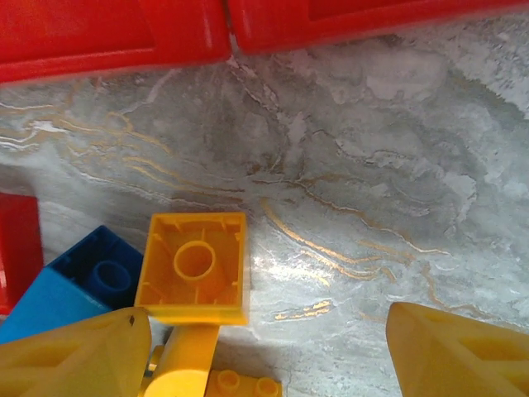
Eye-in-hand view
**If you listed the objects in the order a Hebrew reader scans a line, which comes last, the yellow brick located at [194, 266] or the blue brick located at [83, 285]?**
The blue brick

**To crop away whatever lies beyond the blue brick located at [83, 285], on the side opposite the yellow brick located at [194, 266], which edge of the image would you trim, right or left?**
Left

